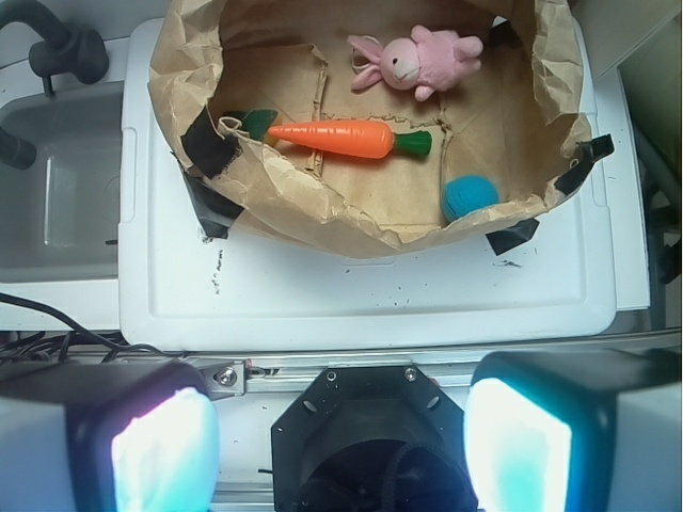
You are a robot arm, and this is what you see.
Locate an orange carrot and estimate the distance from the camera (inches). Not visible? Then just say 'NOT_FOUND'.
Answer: (346, 139), 11 inches
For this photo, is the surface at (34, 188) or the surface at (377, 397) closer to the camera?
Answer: surface at (377, 397)
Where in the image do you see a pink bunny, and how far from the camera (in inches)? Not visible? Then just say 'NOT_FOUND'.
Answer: (419, 61), 10 inches
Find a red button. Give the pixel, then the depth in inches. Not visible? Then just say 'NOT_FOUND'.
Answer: NOT_FOUND
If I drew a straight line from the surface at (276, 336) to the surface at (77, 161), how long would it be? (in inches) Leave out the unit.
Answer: 10
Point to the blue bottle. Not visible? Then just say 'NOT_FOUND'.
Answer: NOT_FOUND
